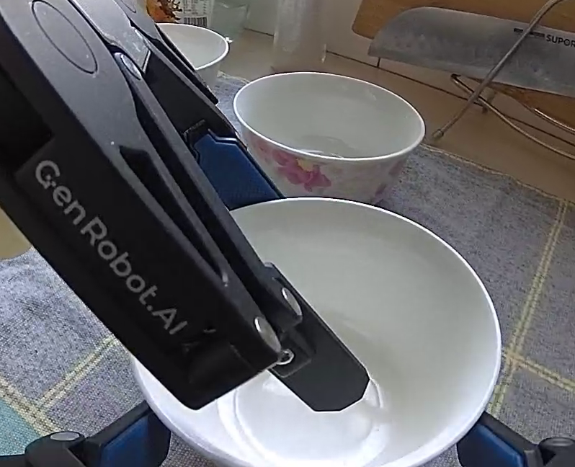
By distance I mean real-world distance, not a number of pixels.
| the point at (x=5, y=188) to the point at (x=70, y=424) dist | 15.4 centimetres |
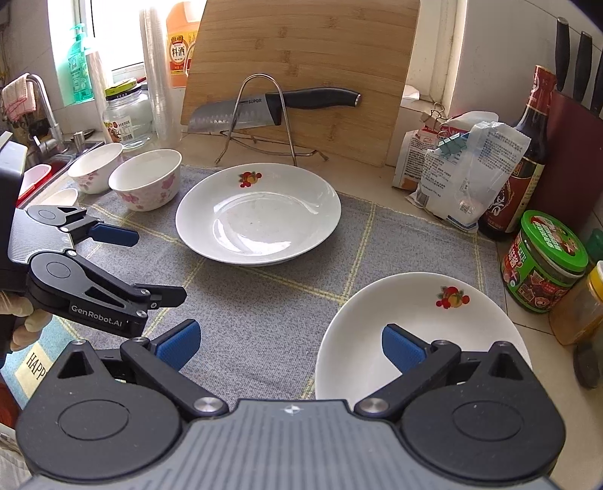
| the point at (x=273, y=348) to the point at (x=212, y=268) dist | 10.7 centimetres |
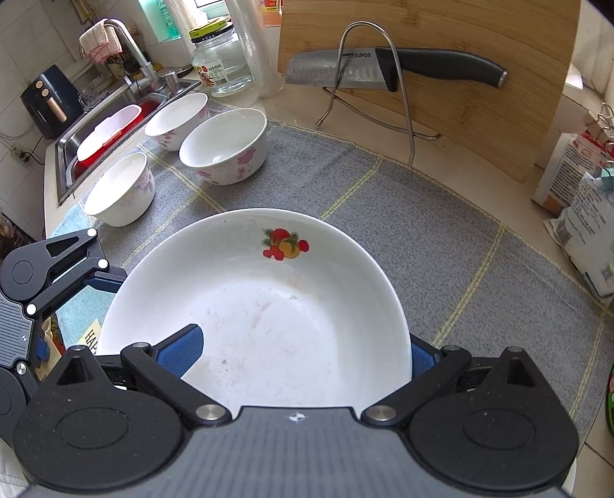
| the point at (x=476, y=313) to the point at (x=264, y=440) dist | 20.8 centimetres |
